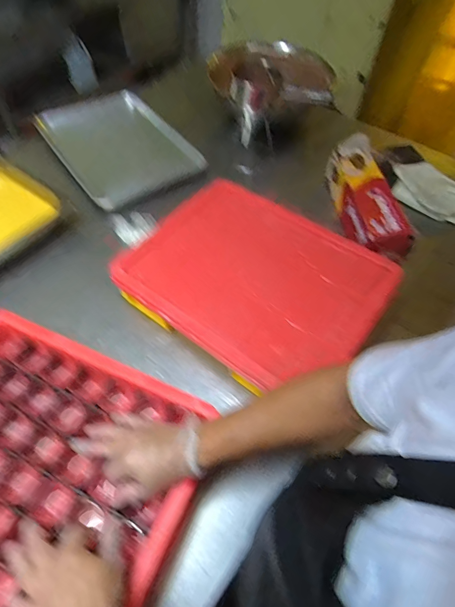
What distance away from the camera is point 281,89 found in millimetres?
889

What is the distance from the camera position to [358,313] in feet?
2.082

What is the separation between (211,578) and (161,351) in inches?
14.06

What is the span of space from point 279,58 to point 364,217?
78.5cm

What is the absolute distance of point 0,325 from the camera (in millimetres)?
625

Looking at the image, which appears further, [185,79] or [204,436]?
[185,79]

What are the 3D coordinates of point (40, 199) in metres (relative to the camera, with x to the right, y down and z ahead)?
(-0.471, -0.262, 0.891)

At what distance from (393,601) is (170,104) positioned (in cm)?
170.6

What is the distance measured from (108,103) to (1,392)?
1.082 metres

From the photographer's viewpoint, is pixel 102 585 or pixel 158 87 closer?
pixel 102 585

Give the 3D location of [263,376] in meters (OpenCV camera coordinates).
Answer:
(0.056, 0.116, 0.558)

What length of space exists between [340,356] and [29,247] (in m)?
0.729

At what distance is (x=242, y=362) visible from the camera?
569mm

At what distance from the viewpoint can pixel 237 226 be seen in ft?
2.445

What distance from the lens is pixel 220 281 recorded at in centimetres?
66.4

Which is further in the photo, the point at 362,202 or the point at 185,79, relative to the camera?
the point at 185,79

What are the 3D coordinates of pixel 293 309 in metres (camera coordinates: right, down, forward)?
(0.118, 0.010, 0.632)

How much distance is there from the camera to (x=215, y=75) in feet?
3.656

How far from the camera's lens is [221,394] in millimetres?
634

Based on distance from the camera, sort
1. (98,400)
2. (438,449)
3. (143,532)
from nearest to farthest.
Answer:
(438,449), (143,532), (98,400)

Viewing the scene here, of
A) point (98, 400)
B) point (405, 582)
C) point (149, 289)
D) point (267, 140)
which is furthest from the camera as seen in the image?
point (267, 140)

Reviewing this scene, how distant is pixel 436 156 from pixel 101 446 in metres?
1.116

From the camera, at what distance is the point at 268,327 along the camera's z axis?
2.002 ft
